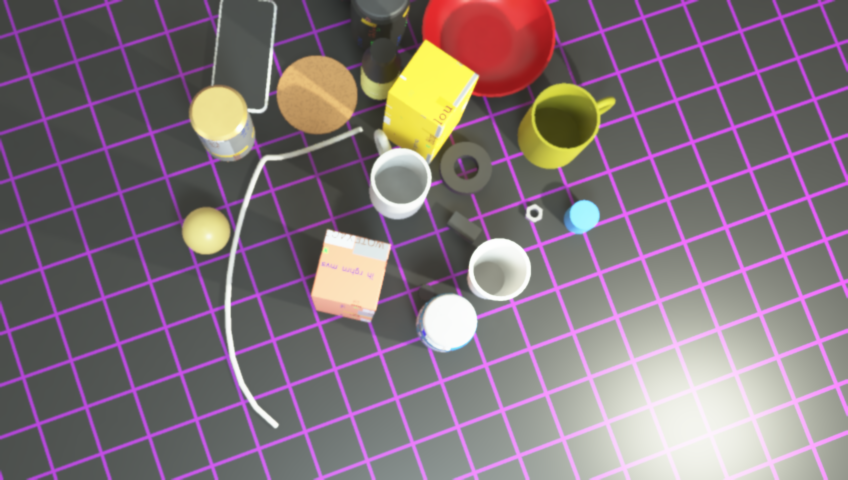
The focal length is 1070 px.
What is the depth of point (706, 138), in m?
1.397
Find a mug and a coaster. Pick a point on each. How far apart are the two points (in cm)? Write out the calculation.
Mug: at (398, 180), depth ~ 135.5 cm
Coaster: at (317, 95), depth ~ 136.2 cm
Difference in the image plane ~ 15.0 cm
Depth difference = 136.2 - 135.5 = 0.7 cm
Straight-line distance = sqrt(difference in the image plane**2 + depth difference**2) = sqrt(15.0**2 + 0.7**2) = 15.0 cm
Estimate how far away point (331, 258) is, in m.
1.120
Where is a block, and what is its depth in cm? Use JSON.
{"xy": [463, 227], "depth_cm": 133.6}
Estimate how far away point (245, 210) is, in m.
1.336
